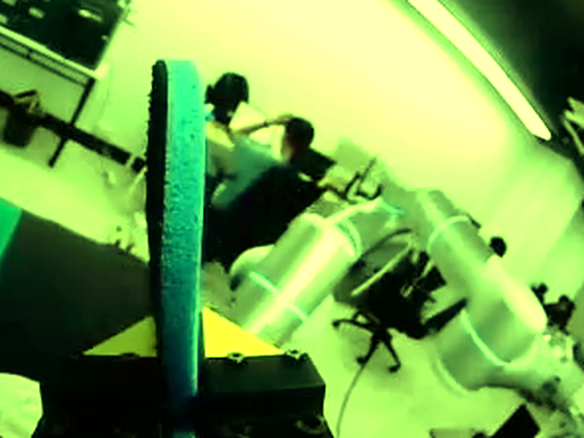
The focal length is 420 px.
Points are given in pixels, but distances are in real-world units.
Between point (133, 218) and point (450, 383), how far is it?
The direct distance between point (450, 383) and point (133, 218) works out to 2.53m.
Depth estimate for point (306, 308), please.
The depth of point (306, 308) is 0.53m.
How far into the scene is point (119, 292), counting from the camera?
Relative to the camera, point (119, 292) sits at a depth of 0.90m.
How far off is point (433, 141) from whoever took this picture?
From the viewpoint of this photo, point (433, 141) is 4.01m away.
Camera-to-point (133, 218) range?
Point (133, 218) lies at roughly 2.70m from the camera.
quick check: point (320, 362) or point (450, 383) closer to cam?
Of point (320, 362) and point (450, 383), the one in front from the camera's view is point (450, 383).
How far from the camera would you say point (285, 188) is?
The camera's distance to point (285, 188) comes out to 2.28m.
